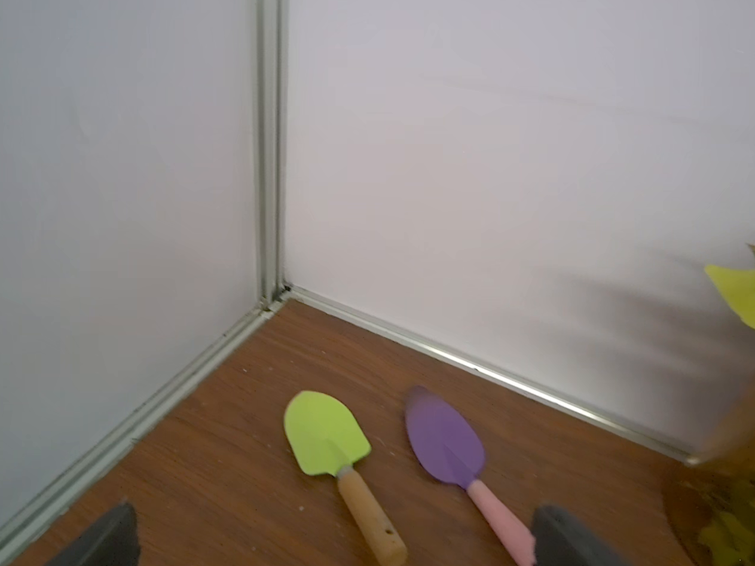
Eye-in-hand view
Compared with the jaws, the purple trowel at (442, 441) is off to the right.
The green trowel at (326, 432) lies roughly 318 millimeters from the fingertips.
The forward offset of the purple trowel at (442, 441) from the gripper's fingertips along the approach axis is 231 millimeters.
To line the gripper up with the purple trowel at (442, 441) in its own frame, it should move 113 millimeters to the right and 223 millimeters down.
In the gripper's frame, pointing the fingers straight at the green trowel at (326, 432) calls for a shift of 2 millimeters to the left and 215 millimeters down.
